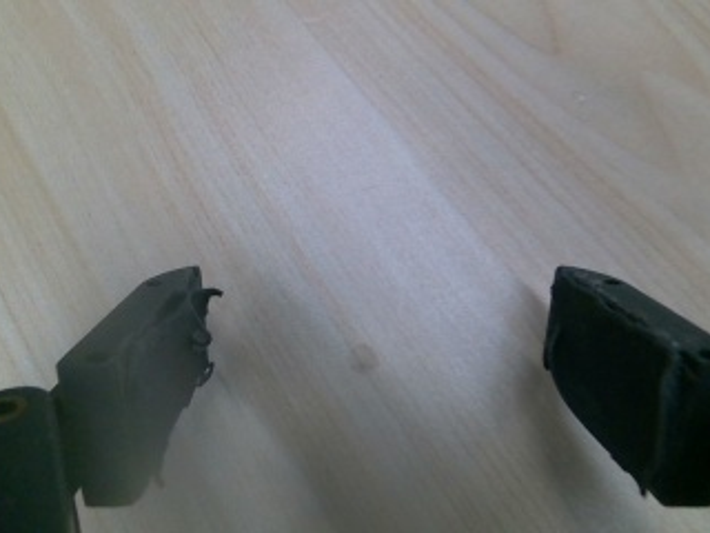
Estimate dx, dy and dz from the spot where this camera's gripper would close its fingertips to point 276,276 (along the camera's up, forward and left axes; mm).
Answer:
(4, 2, 23)

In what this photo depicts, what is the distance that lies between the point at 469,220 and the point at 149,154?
84 mm

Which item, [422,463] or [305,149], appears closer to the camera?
[422,463]

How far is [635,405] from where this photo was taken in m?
0.071

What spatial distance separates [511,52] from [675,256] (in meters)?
0.065

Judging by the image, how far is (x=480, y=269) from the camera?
0.372 ft

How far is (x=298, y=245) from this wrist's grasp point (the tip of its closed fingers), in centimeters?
2.1

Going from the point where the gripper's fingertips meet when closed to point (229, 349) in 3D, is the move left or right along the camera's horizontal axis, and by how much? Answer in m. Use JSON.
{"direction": "left", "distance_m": 0.033}

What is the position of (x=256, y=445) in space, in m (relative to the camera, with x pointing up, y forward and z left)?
(-0.039, 0.104, 0.022)

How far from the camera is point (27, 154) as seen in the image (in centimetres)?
12.6

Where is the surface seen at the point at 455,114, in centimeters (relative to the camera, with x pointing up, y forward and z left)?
(3.9, 12.4, -2.6)

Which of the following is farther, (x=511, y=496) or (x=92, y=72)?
(x=92, y=72)

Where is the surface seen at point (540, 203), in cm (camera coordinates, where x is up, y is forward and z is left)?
(1.5, 11.7, -4.4)

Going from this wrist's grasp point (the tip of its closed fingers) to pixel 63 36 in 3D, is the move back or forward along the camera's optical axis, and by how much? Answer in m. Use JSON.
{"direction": "forward", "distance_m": 0.023}

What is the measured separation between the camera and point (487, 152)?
121 millimetres

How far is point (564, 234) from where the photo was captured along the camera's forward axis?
0.378 feet

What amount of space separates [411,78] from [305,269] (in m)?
0.058

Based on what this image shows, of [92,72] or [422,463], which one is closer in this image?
[422,463]

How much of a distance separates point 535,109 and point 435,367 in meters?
0.070

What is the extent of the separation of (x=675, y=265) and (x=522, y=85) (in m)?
0.057

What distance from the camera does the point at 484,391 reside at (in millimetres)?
106

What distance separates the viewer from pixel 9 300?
115 mm

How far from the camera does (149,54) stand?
13.3 cm

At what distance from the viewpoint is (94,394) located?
0.062 metres

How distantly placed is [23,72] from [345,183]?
10.0cm
